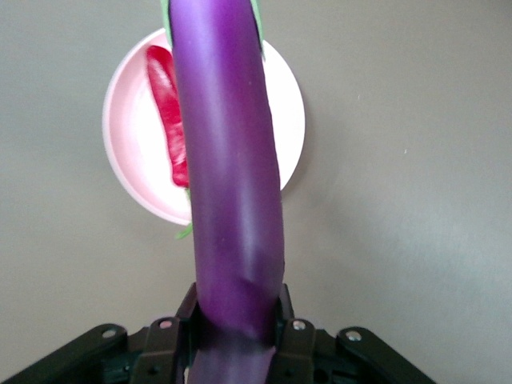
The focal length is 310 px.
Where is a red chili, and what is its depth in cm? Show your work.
Position in the image: (158, 58)
Edges: (157, 45), (178, 185)
Span in the image = √((178 - 157)² + (185 - 45)²) = 142 px
Real span ≈ 13.0 cm
Distance = focal length × real span / span in the image = 310 × 13.0 / 142 = 28.4 cm
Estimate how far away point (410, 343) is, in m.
0.34
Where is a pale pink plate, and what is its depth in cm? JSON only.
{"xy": [134, 138], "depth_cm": 32.4}
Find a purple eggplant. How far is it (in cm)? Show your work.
Position in the image: (234, 171)
Edges: (191, 193), (279, 188)
Span in the image = √((279 - 191)² + (193 - 188)²) = 88 px
Real span ≈ 3.5 cm
Distance = focal length × real span / span in the image = 310 × 3.5 / 88 = 12.3 cm
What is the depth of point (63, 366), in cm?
9.1
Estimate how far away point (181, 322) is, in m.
0.12
